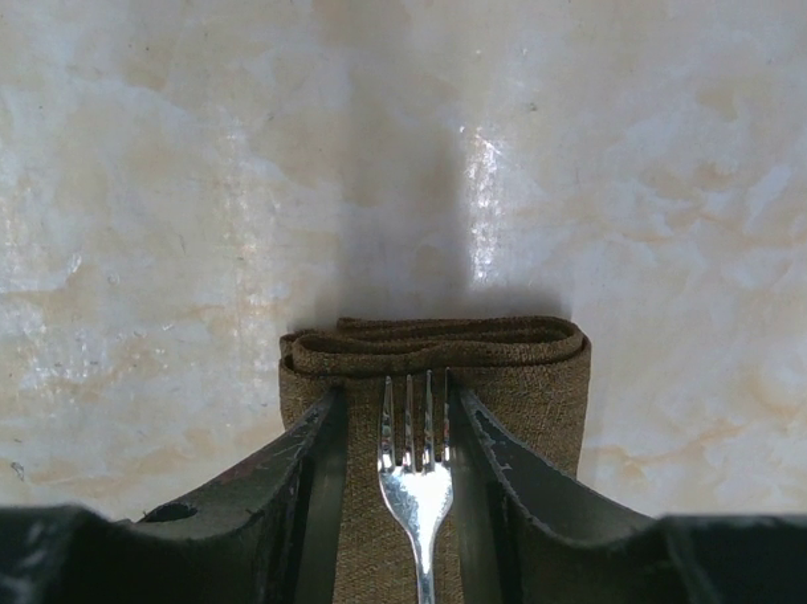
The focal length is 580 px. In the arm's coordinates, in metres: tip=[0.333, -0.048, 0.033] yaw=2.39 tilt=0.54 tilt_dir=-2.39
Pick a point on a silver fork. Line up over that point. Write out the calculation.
Silver fork: at (415, 489)
Going straight down, the gripper lands at: (398, 393)
Gap right in the picture ≈ 0.004 m
Gap up in the picture ≈ -0.028 m
Picture right, in the arm's axes = (cos(yaw), sin(yaw)) = (cos(2.39), sin(2.39)) = (-0.731, 0.683)
Picture up, in the arm's axes = (-sin(yaw), cos(yaw)) = (-0.683, -0.731)
Move = gap right × picture right + gap up × picture up = 0.004 × (-0.731, 0.683) + (-0.028) × (-0.683, -0.731) = (0.016, 0.023) m
New position = tip + move = (0.333, -0.048) + (0.016, 0.023) = (0.349, -0.025) m
Distance to move = √(0.016² + 0.023²) = 0.028 m
Lined up before the move (within 0.02 m)? 0.028 ≥ 0.02, so no
